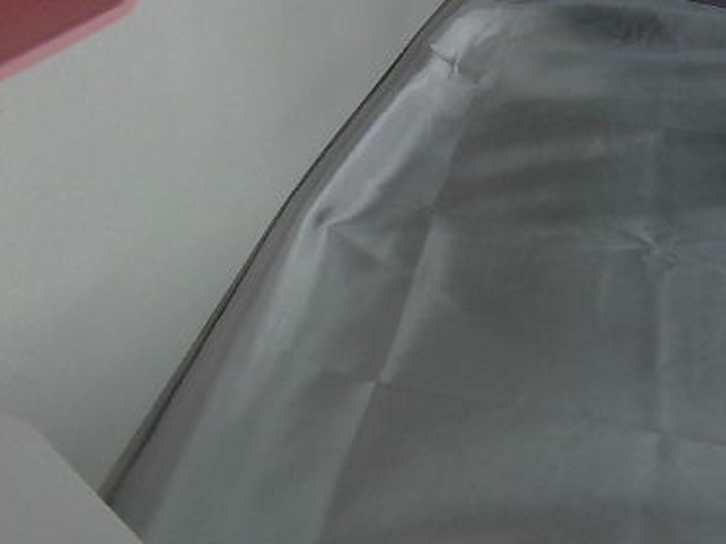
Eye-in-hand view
**camera to point 280,535 longer than camera to the grey curtain at 680,239? Return a boolean.**
False

**Which of point 226,321 and point 408,57 is at the front, depth-wise?**
Point 226,321

**Depth of point 472,79 from the viewer (centimetres)?**
About 93.1 cm

**How much more depth does point 535,139 have than point 544,243 (centimetres)?**
About 11.8 cm

**Measure how far the grey curtain at 680,239 and point 544,243 are from each other. Measure in centimetres.**
About 11.6 cm

**What depth does the camera see point 235,149 at (centimetres)?**
About 60.1 cm

**What is the true 3D distance from point 408,57 to point 235,149 (centimetres)?**
About 35.0 cm

